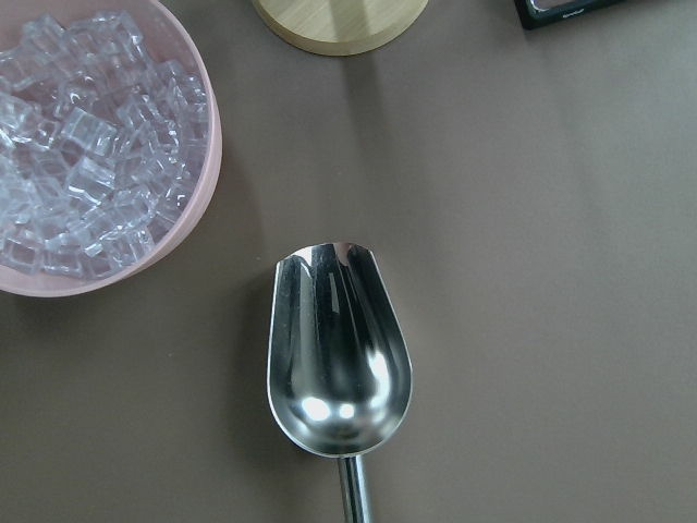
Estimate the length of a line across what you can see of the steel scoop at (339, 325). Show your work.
True span ≈ 15.3 cm
Endpoints: (339, 243), (339, 467)
Span in pixels = 467 − 243 = 224 px
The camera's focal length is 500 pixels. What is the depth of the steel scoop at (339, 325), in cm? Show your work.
Depth = focal length × true span ÷ span in pixels = 500 × 15.3 ÷ 224 = 34.2 cm
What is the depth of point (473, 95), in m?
0.38
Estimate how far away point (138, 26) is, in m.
0.34
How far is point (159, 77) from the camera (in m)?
0.35
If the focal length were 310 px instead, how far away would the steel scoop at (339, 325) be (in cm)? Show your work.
Depth = focal length × true span ÷ span in pixels = 310 × 15.3 ÷ 224 = 21.2 cm
